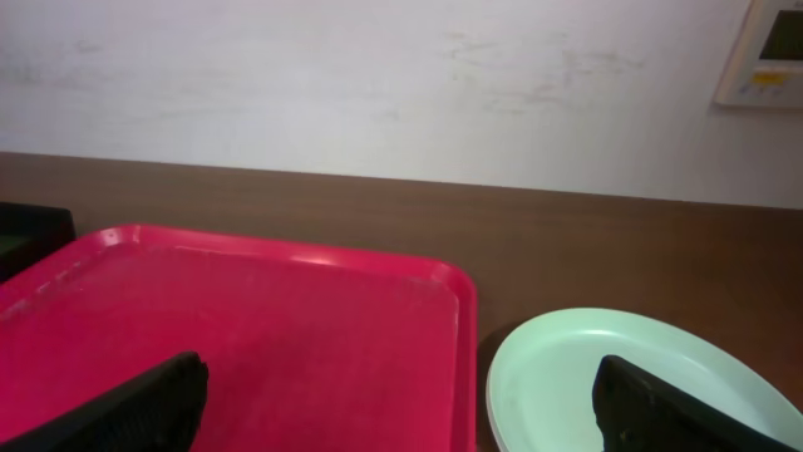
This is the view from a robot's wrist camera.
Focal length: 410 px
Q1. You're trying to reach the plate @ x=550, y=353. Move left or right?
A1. right

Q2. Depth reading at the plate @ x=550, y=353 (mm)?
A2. 308

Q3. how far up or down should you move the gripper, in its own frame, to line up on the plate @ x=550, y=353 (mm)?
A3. 145 down

